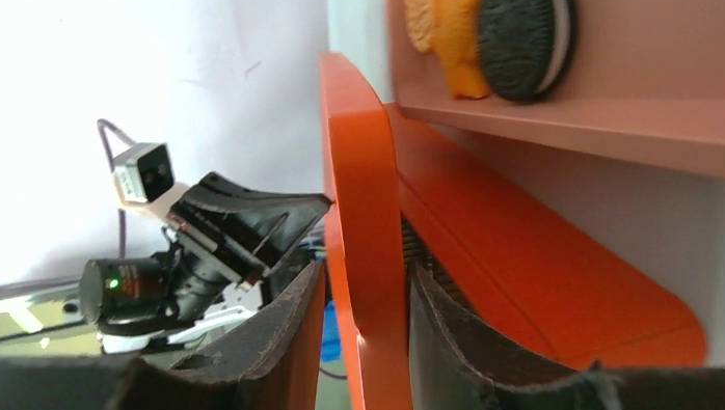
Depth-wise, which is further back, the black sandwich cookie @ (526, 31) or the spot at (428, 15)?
The spot at (428, 15) is further away.
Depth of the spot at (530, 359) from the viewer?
Roughly 7.1cm from the viewpoint.
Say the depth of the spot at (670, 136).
The spot at (670, 136) sits about 9.2cm away.
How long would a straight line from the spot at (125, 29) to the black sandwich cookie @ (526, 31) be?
My estimate is 65.0cm.
